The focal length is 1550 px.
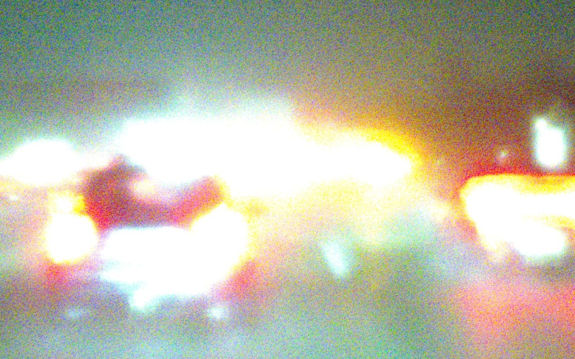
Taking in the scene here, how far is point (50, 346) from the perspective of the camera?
37.4 ft

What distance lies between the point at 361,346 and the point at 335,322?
67.4 inches

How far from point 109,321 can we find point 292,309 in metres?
3.10

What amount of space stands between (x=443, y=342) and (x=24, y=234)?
335 centimetres

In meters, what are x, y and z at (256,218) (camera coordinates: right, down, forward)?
(-0.23, 0.29, 11.54)

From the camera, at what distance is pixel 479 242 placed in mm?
17643

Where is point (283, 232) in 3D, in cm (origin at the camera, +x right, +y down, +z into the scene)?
(-3, 39, 1144)

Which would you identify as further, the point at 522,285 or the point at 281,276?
the point at 522,285

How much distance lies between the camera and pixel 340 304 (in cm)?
1459

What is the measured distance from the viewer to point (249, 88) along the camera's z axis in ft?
215

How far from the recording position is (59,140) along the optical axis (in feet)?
37.5

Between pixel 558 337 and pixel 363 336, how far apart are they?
158 cm

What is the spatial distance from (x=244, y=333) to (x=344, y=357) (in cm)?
94

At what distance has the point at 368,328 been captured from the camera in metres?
12.8

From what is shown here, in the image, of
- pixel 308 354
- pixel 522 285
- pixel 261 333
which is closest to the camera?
pixel 308 354

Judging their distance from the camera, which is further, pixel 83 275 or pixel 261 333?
pixel 261 333

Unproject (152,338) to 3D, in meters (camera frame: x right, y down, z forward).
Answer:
(-1.00, 1.17, 11.50)

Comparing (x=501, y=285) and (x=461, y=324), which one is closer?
(x=461, y=324)

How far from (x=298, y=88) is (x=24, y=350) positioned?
54.6 metres

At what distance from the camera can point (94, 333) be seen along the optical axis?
11.5 metres

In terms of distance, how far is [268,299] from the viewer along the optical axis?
11400mm

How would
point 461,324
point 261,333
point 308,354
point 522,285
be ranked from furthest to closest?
point 522,285
point 461,324
point 261,333
point 308,354

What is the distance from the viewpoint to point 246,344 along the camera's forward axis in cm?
1154
